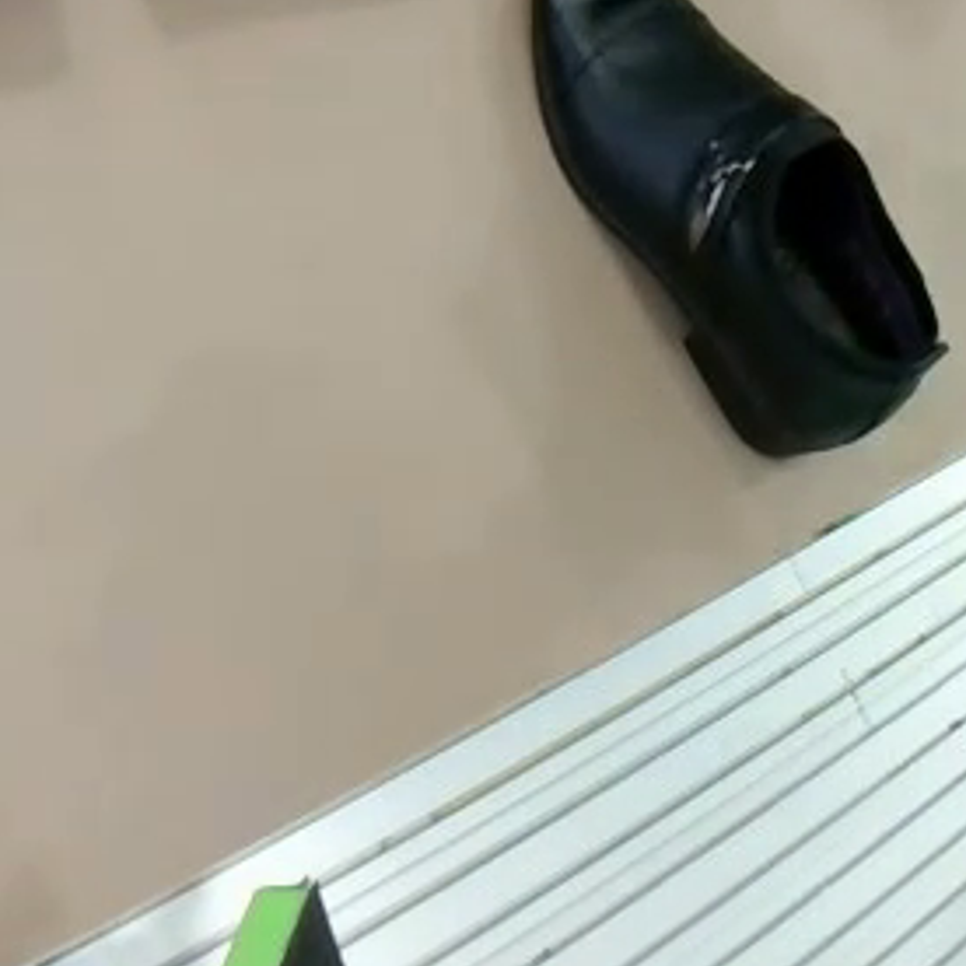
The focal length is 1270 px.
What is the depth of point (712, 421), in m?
0.57
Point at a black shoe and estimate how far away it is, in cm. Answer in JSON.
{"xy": [743, 201], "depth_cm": 50.7}
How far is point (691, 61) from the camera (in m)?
0.54
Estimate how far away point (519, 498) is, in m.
0.52
